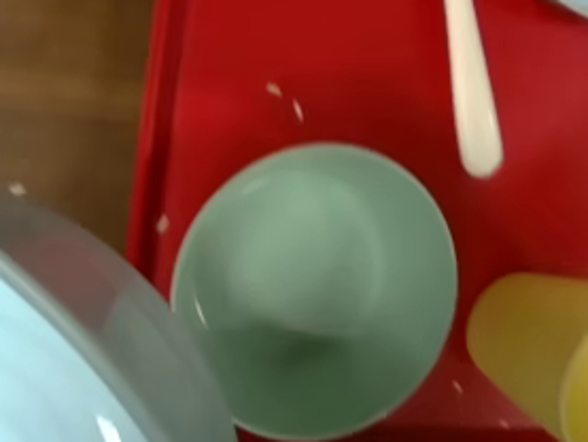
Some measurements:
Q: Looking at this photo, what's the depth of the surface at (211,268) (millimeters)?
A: 298 millimeters
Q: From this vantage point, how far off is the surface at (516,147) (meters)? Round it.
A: 0.34 meters
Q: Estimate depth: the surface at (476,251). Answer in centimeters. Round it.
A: 35 centimeters
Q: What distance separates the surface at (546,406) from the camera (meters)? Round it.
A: 0.27 meters
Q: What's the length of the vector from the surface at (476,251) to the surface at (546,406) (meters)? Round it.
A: 0.09 meters
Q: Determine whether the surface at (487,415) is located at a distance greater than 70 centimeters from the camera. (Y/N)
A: N
